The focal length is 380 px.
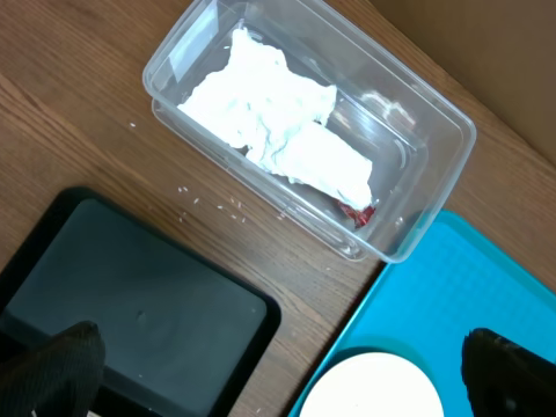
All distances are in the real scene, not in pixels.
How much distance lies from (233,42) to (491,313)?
0.490 m

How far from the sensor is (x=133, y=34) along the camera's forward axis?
0.452 m

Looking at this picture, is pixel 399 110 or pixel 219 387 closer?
pixel 219 387

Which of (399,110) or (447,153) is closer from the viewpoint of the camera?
(447,153)

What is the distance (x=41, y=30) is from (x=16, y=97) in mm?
84

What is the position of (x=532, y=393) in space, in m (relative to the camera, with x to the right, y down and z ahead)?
(0.048, 0.035, 0.069)

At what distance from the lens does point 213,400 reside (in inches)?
16.91

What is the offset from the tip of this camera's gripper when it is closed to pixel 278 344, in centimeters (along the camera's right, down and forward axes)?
(0.0, 12.9, 35.5)

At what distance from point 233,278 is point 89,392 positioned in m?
0.356

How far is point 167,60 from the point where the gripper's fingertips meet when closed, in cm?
36.1

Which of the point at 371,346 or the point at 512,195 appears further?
the point at 512,195

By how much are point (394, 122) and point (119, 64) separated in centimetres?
34.3

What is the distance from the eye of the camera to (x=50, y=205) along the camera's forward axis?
414mm

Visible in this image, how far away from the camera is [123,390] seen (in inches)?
16.21

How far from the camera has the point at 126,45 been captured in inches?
17.68

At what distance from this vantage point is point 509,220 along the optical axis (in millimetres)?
525

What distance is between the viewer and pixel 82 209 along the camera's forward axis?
42.1 centimetres

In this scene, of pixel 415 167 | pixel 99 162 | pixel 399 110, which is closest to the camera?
pixel 99 162

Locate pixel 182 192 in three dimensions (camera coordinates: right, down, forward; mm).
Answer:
(-112, -18, 445)

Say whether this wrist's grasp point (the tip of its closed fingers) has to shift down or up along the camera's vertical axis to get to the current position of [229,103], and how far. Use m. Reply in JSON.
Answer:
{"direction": "up", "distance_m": 0.158}

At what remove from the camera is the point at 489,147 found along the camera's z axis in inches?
20.85

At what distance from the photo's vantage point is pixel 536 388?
0.221ft

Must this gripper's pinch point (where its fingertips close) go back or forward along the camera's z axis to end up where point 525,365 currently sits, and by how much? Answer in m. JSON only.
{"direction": "back", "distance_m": 0.023}

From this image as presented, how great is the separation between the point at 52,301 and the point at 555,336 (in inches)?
25.63

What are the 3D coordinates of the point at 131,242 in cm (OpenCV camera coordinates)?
(-16.5, 3.9, 42.7)

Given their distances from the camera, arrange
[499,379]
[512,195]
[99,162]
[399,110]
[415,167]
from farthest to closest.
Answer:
[512,195] → [415,167] → [399,110] → [99,162] → [499,379]

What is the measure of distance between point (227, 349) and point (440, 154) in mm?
342
